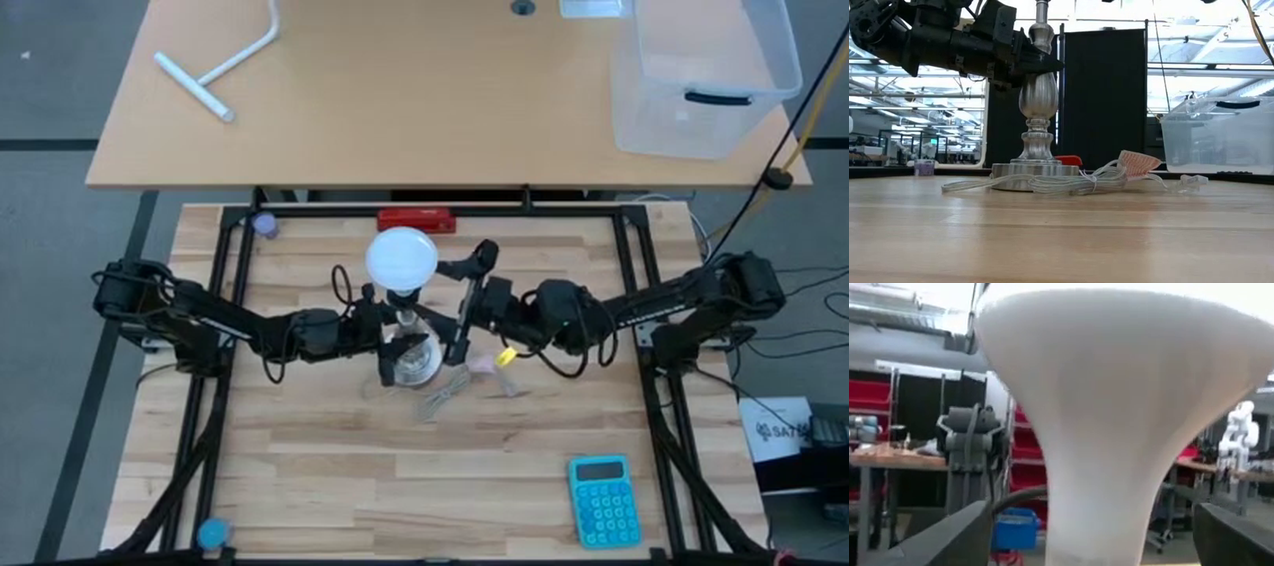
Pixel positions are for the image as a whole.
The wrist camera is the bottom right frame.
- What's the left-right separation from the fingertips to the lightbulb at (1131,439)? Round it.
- 1 centimetre right
